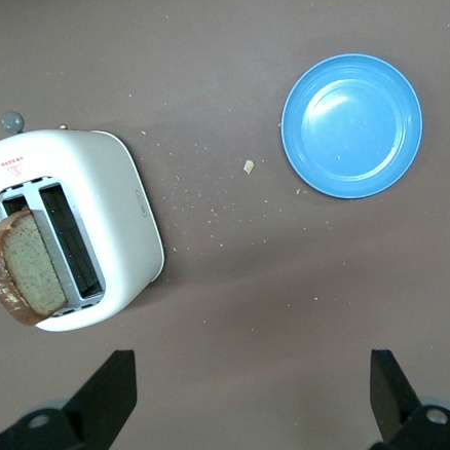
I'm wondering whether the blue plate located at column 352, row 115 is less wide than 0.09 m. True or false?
false
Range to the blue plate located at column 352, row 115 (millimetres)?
~567 mm
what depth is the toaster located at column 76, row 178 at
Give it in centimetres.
~41.8 cm
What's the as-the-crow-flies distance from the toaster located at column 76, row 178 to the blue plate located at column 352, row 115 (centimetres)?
~36.6 cm
